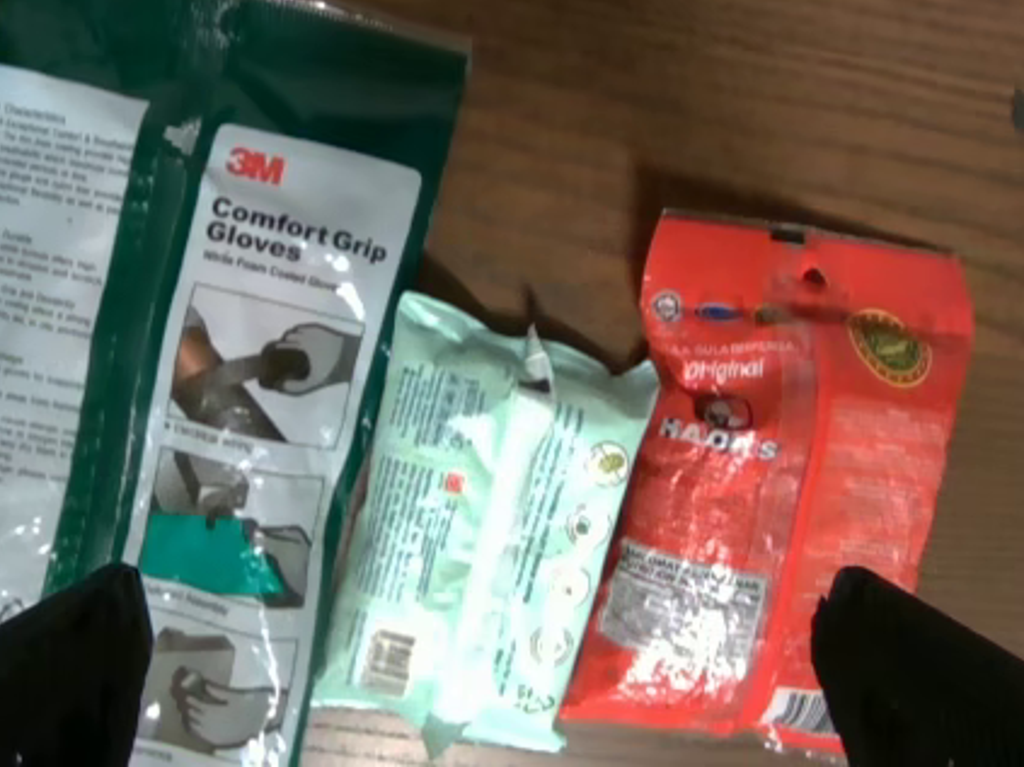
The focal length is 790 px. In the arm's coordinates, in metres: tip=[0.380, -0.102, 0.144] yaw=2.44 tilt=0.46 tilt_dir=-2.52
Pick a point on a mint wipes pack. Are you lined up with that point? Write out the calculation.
Mint wipes pack: pixel (512, 424)
Going straight down, the gripper lands at: (419, 446)
Error right in the image ≈ 0.026 m
Error up in the image ≈ 0.006 m
Image right, in the arm's axes = (cos(yaw), sin(yaw)) = (cos(2.44), sin(2.44)) = (-0.764, 0.645)
Image up, in the arm's axes = (-sin(yaw), cos(yaw)) = (-0.645, -0.764)
Move = error right × image right + error up × image up = 0.026 × (-0.764, 0.645) + 0.006 × (-0.645, -0.764) = (-0.024, 0.012) m
Goal = tip + move = (0.380, -0.102) + (-0.024, 0.012) = (0.356, -0.090) m
Distance to move = √((-0.024)² + 0.012²) = 0.027 m
Lined up (within 0.02 m)? 0.027 ≥ 0.02, so no
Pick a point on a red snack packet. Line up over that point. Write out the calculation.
Red snack packet: pixel (807, 323)
Going straight down, the gripper lands at: (419, 446)
Error right in the image ≈ 0.114 m
Error up in the image ≈ 0.037 m
Image right, in the arm's axes = (cos(yaw), sin(yaw)) = (cos(2.44), sin(2.44)) = (-0.764, 0.645)
Image up, in the arm's axes = (-sin(yaw), cos(yaw)) = (-0.645, -0.764)
Move = error right × image right + error up × image up = 0.114 × (-0.764, 0.645) + 0.037 × (-0.645, -0.764) = (-0.111, 0.045) m
Goal = tip + move = (0.380, -0.102) + (-0.111, 0.045) = (0.269, -0.057) m
Distance to move = √((-0.111)² + 0.045²) = 0.120 m
Lined up before moving (within 0.02 m)? 0.120 ≥ 0.02, so no
